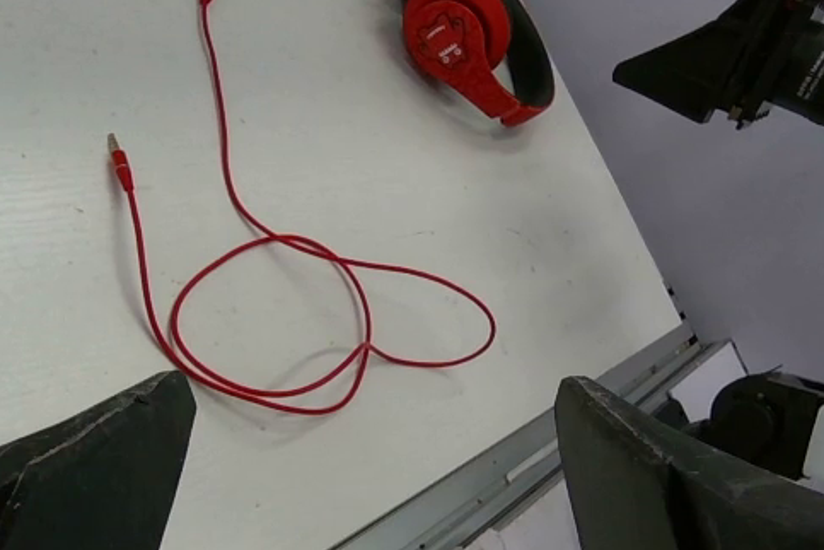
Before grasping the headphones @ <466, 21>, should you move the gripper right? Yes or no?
yes
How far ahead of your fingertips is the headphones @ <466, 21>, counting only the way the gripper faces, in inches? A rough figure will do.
approx. 16 inches
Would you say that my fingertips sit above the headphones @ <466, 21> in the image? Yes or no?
no
